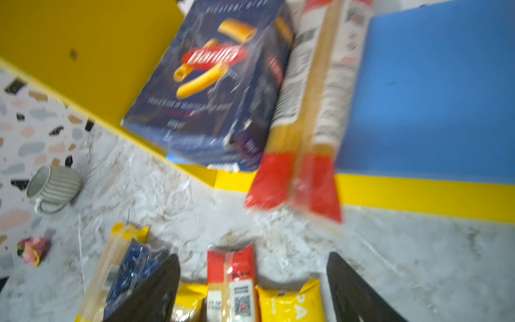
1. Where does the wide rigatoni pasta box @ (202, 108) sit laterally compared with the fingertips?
4.5 cm to the left
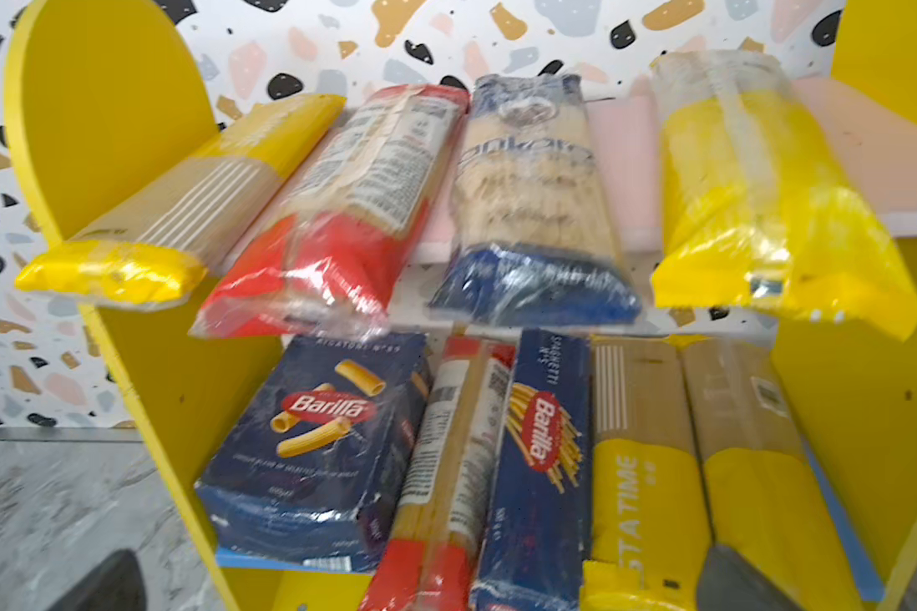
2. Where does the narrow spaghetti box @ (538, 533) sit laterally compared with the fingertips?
8.3 cm to the right
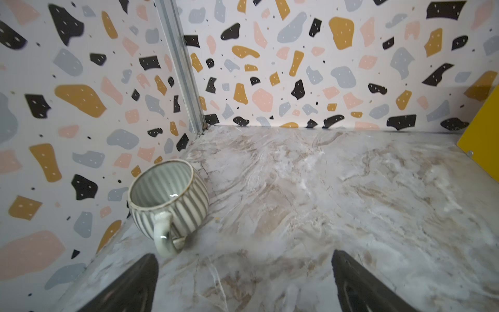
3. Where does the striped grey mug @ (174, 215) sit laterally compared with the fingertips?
8.3 cm to the left
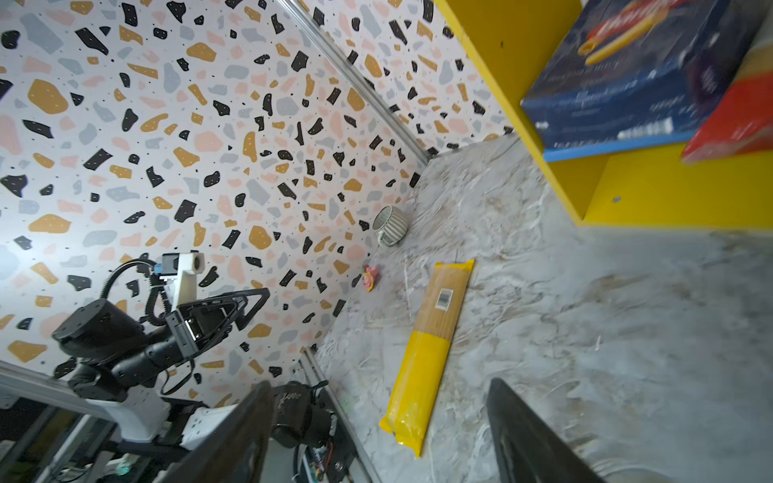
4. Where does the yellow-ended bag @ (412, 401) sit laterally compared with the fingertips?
5.4 cm to the right
